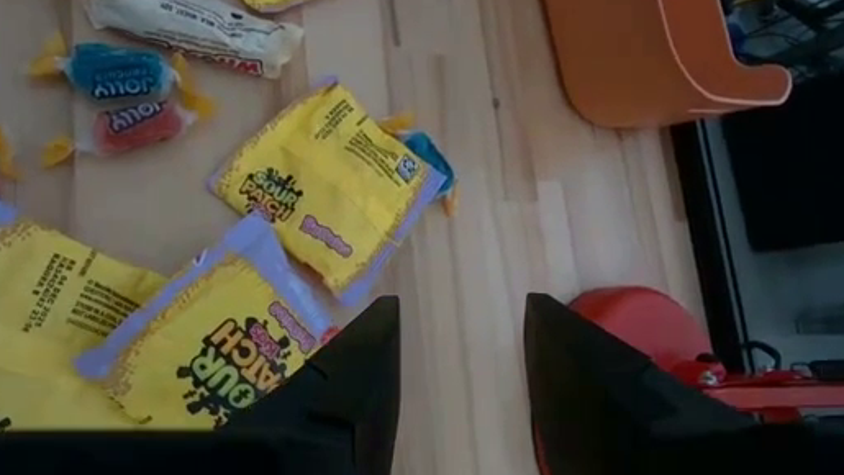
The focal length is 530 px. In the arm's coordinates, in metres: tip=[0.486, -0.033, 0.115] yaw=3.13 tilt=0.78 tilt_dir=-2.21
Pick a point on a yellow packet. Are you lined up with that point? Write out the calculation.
Yellow packet: at (222, 336)
Going straight down, the gripper lands at: (281, 334)
Error right in the image: about -0.023 m
Error up in the image: about -0.001 m
Image right, in the arm's axes = (cos(yaw), sin(yaw)) = (cos(3.13), sin(3.13)) = (-1.000, 0.012)
Image up, in the arm's axes = (-sin(yaw), cos(yaw)) = (-0.012, -1.000)
Move = error right * image right + error up * image up = -0.023 * (-1.000, 0.012) + (-0.001) * (-0.012, -1.000) = (0.023, 0.001) m
Goal = tip + move = (0.486, -0.033) + (0.023, 0.001) = (0.509, -0.032) m
Distance to move = sqrt(0.023^2 + 0.001^2) = 0.023 m
Lined up (within 0.02 m)? 0.023 >= 0.02, so no
